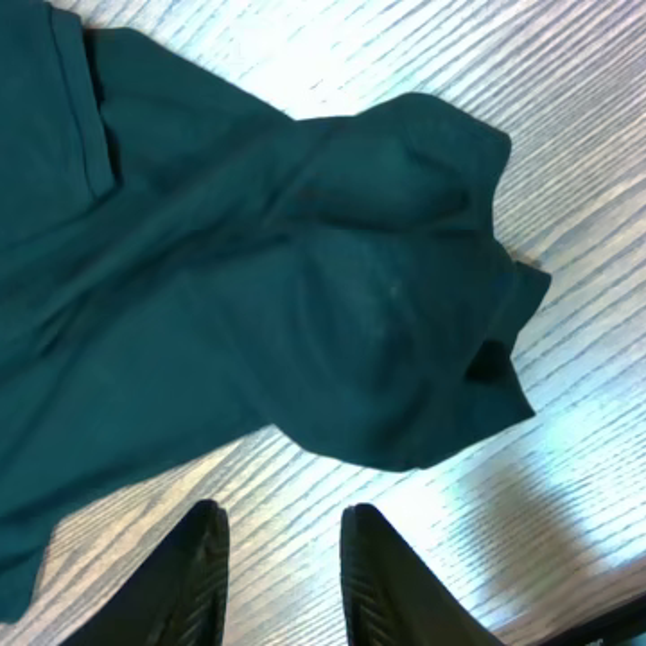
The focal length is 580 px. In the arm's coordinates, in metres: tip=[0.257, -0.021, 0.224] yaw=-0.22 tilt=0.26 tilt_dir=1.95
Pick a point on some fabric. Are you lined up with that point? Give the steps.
Fabric: pixel (74, 270)
Where the gripper would land: (345, 300)
Error right in the image ≈ -0.163 m
Error up in the image ≈ 0.009 m
Image right, in the arm's axes = (cos(yaw), sin(yaw)) = (cos(-0.22), sin(-0.22)) = (0.976, -0.218)
Image up, in the arm's axes = (-sin(yaw), cos(yaw)) = (0.218, 0.976)
Move = error right · image right + error up · image up = -0.163 · (0.976, -0.218) + 0.009 · (0.218, 0.976) = (-0.157, 0.044) m
Target = tip + move = (0.257, -0.021) + (-0.157, 0.044) = (0.100, 0.023) m
Length of the move = √((-0.157)² + 0.044²) = 0.163 m
Lined up (within 0.02 m)? 0.163 ≥ 0.02, so no
